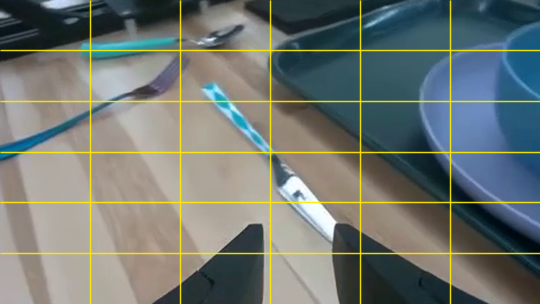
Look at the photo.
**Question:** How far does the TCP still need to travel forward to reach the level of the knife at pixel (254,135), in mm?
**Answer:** 212 millimeters

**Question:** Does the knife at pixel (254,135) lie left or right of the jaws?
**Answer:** left

